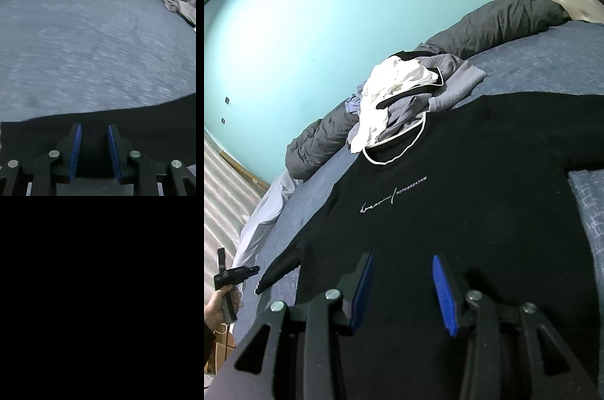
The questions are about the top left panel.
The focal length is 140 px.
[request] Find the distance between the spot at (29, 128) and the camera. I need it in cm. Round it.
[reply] Around 15 cm.
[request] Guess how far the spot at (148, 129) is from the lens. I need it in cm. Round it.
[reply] I'd say 17 cm.
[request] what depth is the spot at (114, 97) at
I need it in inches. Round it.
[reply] I'd say 8 in.
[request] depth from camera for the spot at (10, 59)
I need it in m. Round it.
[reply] Maybe 0.20 m.
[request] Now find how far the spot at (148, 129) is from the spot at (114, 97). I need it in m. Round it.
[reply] It comes to 0.07 m.
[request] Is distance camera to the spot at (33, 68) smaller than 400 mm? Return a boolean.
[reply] True
